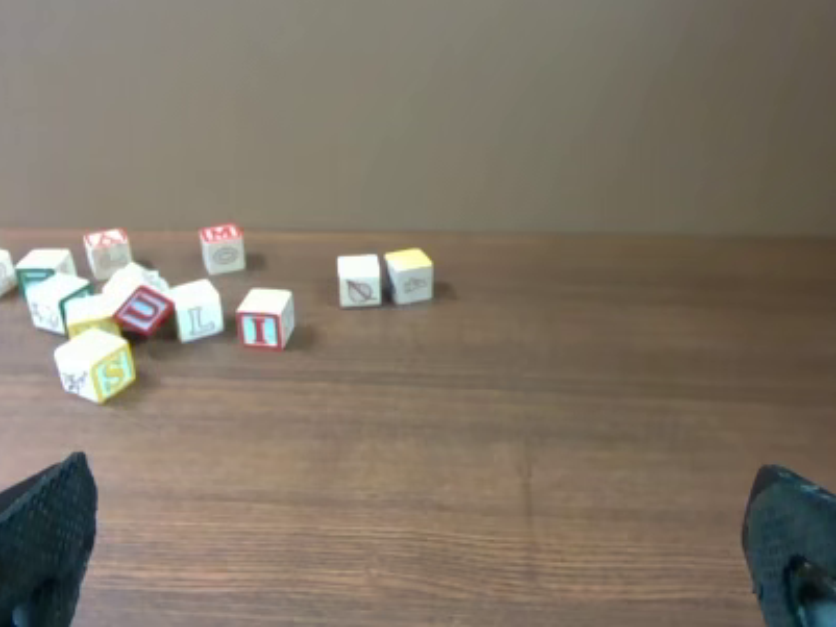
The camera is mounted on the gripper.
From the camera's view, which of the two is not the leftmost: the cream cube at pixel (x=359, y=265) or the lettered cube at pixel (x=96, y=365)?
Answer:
the cream cube
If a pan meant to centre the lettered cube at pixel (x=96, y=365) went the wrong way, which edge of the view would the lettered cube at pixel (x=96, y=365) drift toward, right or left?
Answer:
left
